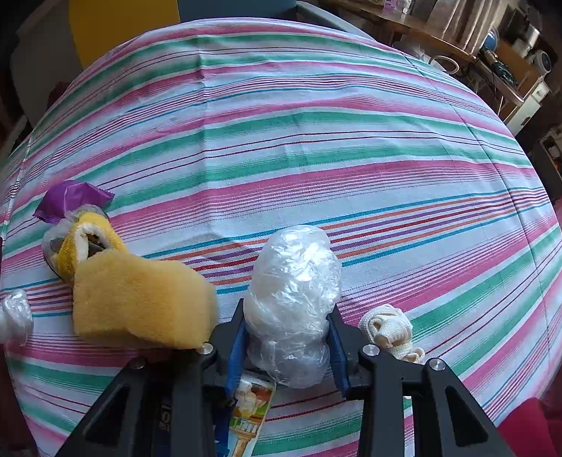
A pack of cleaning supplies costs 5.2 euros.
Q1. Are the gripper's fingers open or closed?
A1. The gripper's fingers are open, spread apart around the crumpled plastic.

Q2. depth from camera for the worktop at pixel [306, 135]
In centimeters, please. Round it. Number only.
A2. 18

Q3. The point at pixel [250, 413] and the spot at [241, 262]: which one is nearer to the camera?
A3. point at pixel [250, 413]

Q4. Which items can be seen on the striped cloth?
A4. Yellow sponge, crumpled clear plastic, purple wrapper, small off-white bundle, colourful printed item, yellow-and-grey item

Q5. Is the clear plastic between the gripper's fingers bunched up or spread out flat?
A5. It is bunched up into a crumpled bundle.

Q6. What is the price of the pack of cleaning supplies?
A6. The pack of cleaning supplies costs 5.2 euros.

